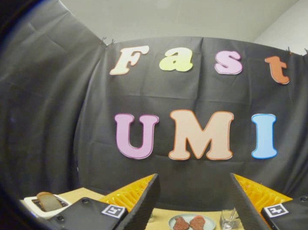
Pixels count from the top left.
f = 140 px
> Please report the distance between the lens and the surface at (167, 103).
32.8in
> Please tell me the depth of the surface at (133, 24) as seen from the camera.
71.6in
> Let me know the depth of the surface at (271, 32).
43.6in
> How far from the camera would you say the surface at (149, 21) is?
69.2in
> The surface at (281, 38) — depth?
36.3in
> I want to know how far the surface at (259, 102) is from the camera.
26.2in
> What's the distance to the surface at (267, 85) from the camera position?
26.4in
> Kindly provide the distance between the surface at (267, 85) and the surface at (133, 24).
85.5in
